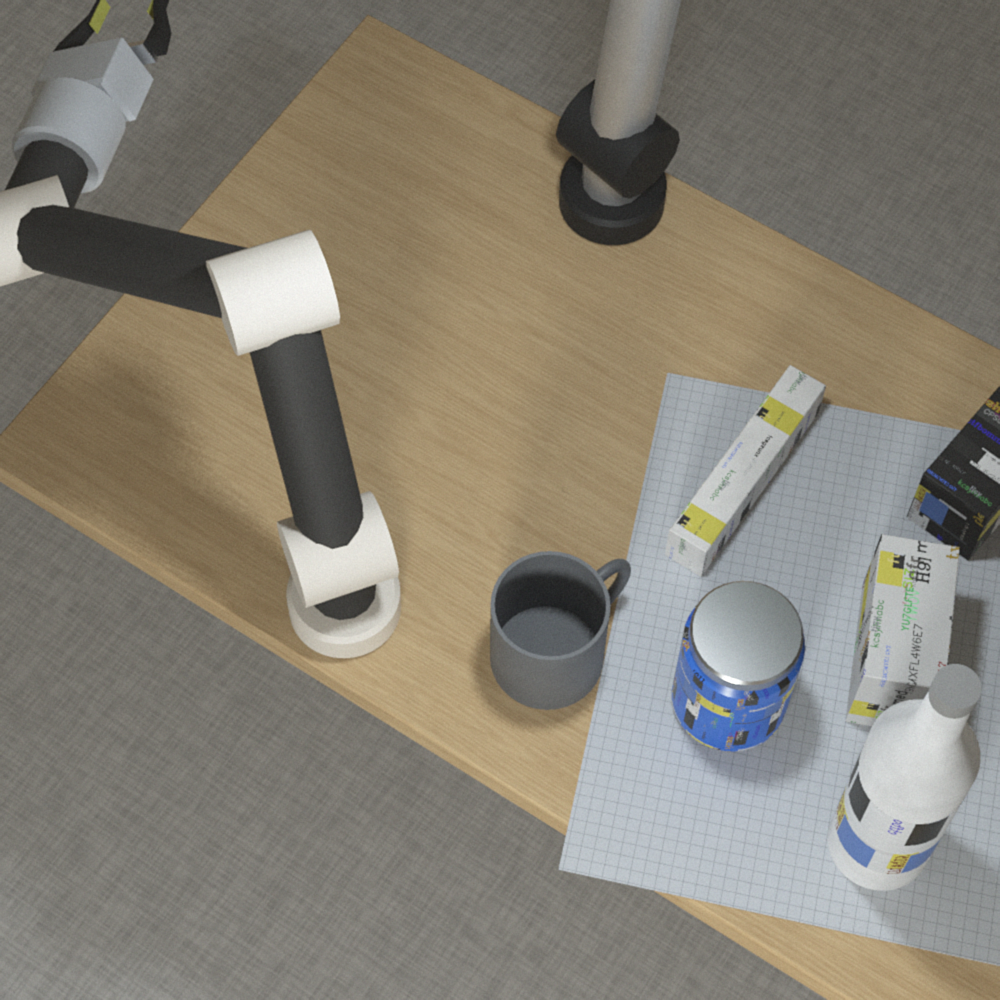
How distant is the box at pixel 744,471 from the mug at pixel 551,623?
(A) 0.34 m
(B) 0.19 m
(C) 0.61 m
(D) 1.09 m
B
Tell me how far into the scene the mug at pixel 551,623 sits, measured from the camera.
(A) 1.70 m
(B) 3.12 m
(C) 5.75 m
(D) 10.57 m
A
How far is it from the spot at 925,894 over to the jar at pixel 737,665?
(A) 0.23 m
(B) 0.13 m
A
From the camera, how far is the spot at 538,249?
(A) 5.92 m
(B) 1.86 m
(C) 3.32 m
B
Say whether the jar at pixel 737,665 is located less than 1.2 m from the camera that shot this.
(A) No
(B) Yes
A
